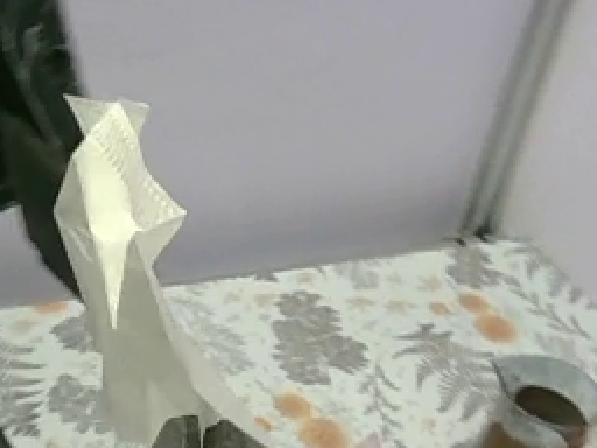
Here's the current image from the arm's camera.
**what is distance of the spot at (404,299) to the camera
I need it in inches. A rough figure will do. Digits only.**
36

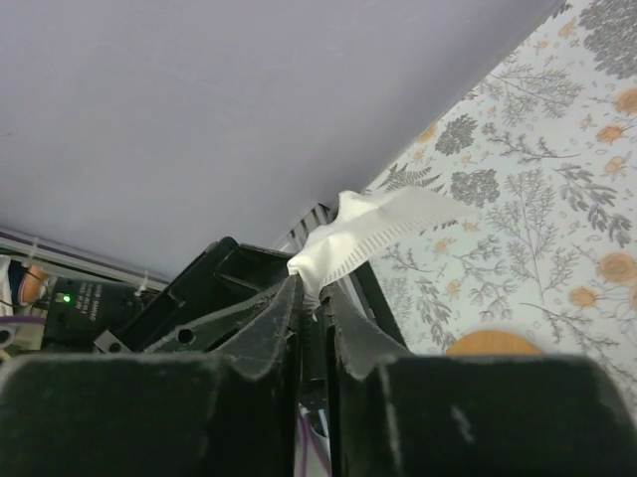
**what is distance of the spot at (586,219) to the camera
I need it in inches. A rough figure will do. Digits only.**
15

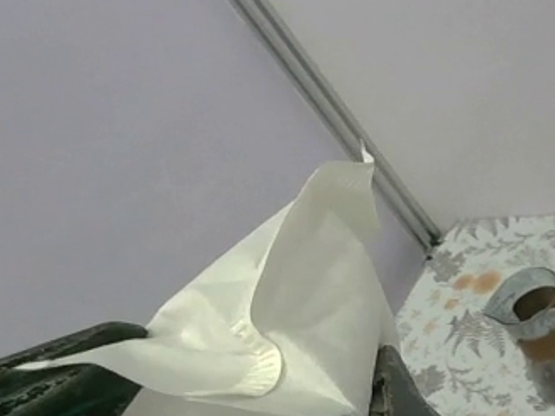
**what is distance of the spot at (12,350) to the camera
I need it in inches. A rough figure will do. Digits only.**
28

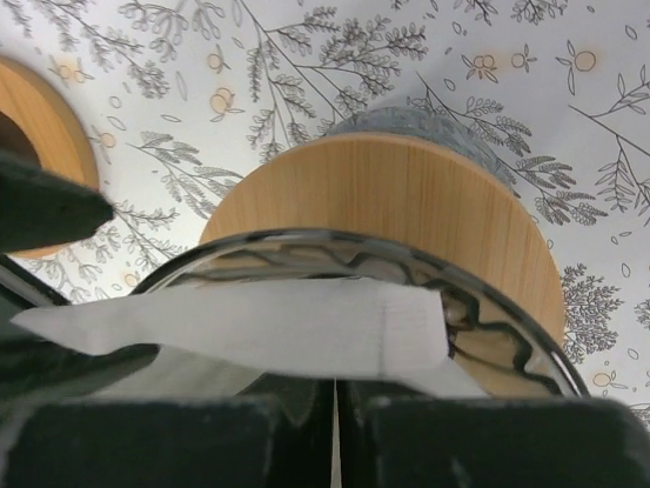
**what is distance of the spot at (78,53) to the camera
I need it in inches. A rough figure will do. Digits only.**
10

